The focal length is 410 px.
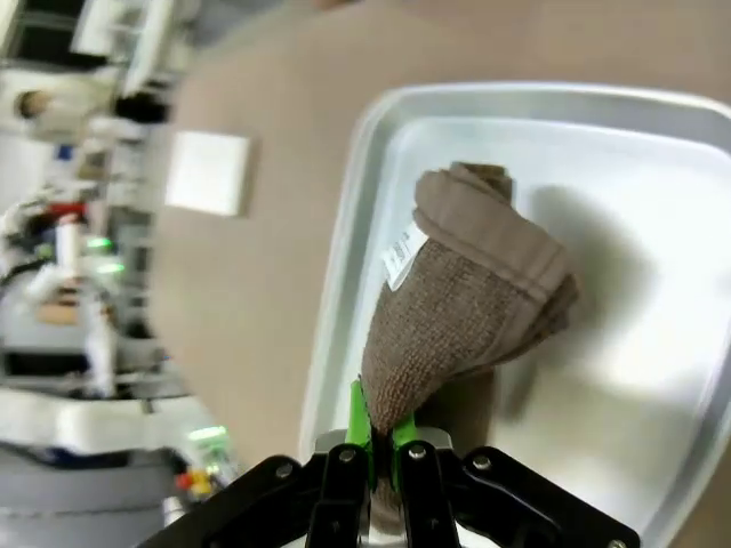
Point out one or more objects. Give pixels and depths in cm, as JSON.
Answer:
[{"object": "cloth", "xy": [468, 309], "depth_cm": 11.3}, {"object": "tray", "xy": [640, 127], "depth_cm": 18.4}]

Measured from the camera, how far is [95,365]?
2.055m

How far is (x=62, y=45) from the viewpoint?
3.510 meters

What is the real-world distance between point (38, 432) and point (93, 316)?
1984 millimetres

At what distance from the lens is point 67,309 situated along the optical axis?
2.500 meters

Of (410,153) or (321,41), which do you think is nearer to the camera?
(410,153)

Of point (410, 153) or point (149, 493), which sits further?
point (149, 493)

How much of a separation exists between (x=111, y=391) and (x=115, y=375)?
0.095 metres

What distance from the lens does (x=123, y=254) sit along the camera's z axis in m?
1.916

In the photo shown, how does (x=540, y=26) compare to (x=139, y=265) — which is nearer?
(x=540, y=26)

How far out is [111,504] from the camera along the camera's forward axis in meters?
2.759

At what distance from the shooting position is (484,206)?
0.384 feet

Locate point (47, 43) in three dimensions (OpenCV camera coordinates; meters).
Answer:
(-3.859, -2.893, 3.384)

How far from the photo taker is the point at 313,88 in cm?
42.4

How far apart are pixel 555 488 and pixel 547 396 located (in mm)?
164

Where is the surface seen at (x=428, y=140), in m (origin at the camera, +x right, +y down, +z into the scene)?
(0.048, -0.106, 0.302)

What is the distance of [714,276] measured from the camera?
15.8 cm

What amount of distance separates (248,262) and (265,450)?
0.783 feet
